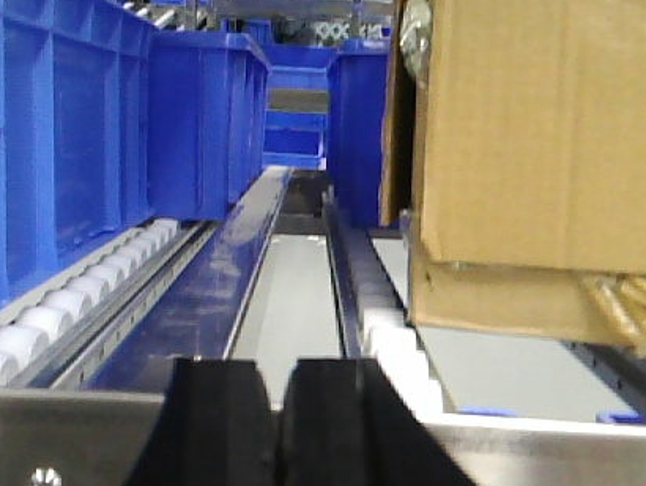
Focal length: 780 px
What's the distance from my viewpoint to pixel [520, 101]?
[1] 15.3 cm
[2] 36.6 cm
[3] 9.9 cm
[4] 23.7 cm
[2] 36.6 cm
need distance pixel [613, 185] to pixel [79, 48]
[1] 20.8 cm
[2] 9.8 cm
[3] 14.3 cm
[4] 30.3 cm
[4] 30.3 cm
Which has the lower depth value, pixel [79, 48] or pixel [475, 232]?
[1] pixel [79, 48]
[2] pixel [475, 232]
[2] pixel [475, 232]
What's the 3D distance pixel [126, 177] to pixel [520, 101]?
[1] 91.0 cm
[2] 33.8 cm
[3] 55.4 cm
[2] 33.8 cm
